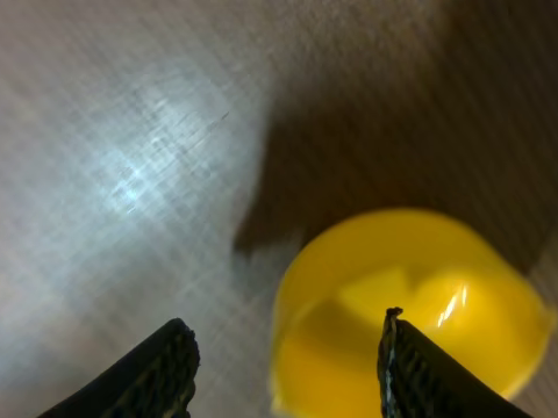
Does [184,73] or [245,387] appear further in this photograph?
[245,387]

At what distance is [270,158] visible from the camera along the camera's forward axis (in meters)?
0.103

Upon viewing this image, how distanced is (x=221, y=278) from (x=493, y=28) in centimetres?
10.0

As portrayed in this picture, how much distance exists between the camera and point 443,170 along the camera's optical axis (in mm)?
101

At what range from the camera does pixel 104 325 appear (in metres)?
0.129

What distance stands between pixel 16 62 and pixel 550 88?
0.136 meters

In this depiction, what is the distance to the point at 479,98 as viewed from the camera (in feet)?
0.308

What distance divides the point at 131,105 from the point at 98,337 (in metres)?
0.082

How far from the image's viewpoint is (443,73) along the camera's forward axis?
0.092 metres

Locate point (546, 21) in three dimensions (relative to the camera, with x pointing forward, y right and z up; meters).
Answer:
(0.086, 0.063, 0.044)

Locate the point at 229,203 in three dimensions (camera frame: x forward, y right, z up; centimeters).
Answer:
(10.9, -1.4, 0.1)

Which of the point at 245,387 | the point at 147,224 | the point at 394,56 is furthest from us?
the point at 245,387

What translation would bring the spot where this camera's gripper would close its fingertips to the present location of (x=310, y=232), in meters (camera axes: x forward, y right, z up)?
(0.016, 0.008, 0.027)

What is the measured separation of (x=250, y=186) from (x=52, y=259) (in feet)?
0.224

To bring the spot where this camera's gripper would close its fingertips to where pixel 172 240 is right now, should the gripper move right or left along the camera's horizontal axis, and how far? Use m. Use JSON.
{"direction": "left", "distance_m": 0.033}

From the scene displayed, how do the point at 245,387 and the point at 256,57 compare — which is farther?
the point at 245,387

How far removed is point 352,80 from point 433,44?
0.021 metres

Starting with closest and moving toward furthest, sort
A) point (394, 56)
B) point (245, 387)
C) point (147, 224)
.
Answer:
1. point (394, 56)
2. point (147, 224)
3. point (245, 387)

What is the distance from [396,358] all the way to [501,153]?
0.197 feet

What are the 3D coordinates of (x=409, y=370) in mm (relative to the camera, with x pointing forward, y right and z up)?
(79, 28, -34)

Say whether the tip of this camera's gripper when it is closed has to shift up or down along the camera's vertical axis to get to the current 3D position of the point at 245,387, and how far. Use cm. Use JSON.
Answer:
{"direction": "down", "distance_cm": 3.1}

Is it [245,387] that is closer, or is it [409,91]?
[409,91]

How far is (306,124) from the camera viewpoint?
99 mm

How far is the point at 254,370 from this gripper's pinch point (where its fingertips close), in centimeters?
4.6

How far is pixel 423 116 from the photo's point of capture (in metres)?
0.096

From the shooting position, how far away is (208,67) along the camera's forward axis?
0.095m

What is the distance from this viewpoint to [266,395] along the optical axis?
0.450 feet
